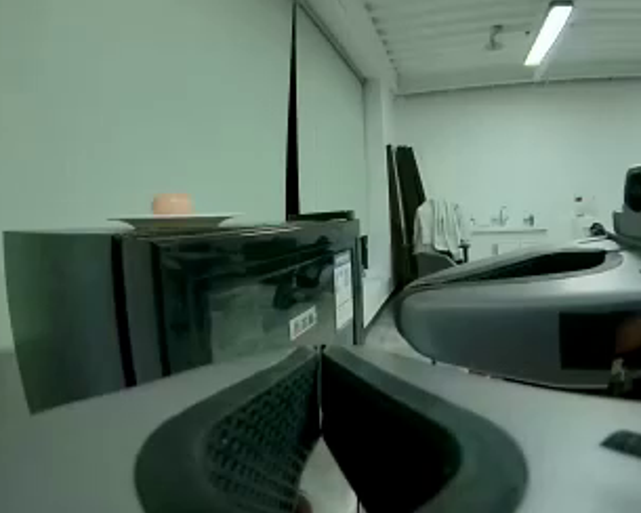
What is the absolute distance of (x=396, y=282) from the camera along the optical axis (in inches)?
157.94

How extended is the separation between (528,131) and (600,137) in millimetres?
1006

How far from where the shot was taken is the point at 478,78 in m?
3.593

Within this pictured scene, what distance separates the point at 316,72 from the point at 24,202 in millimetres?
2124

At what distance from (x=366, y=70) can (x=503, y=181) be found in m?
2.320

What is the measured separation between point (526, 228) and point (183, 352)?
425.5 centimetres

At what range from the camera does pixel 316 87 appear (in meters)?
2.140

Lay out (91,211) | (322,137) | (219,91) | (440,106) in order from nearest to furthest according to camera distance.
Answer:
(91,211) → (219,91) → (322,137) → (440,106)

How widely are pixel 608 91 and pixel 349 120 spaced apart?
3.753 metres

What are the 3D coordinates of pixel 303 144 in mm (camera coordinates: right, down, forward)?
(-113, -744, 2005)

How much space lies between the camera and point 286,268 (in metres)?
0.313

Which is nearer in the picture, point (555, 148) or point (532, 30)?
point (532, 30)

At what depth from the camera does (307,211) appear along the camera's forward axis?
2.093 m

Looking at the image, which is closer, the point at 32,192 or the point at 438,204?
the point at 32,192

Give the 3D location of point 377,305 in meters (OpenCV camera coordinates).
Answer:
(0.560, 0.500, 3.173)

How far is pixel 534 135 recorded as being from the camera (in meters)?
3.526

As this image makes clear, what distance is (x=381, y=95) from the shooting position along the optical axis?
3.292 meters

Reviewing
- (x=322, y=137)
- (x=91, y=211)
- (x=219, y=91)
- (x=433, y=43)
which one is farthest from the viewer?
(x=433, y=43)

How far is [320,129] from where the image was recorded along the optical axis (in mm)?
2233

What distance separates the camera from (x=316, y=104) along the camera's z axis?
215.3cm

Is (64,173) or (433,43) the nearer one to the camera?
(64,173)

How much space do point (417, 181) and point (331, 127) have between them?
1501mm

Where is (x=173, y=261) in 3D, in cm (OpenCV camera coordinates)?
(-9.2, 0.5, 19.0)
